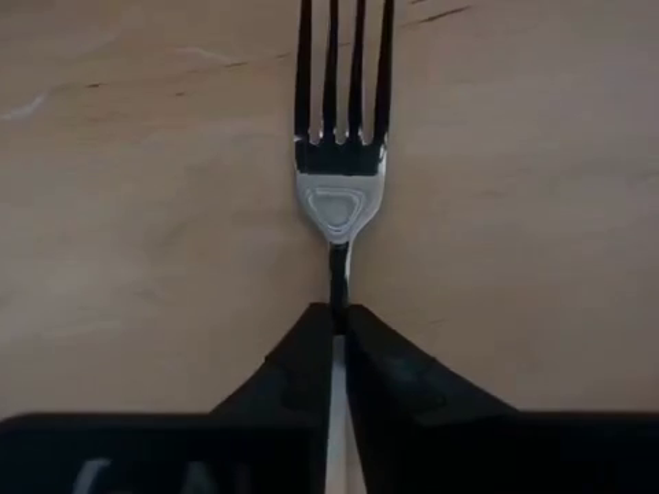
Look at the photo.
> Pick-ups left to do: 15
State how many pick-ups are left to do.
15 pick-ups
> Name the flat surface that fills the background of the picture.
A light wooden surface
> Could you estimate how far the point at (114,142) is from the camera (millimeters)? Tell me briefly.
It's 104 millimeters away.
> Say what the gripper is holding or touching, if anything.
The gripper's fingers appear to be closed around the handle of a fork.
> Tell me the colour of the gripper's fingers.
The gripper's fingers are black.
